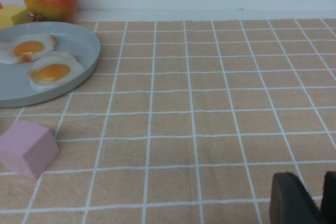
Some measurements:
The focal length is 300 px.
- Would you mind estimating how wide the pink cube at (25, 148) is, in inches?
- roughly 2 inches
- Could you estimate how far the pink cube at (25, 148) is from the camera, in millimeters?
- roughly 252 millimeters
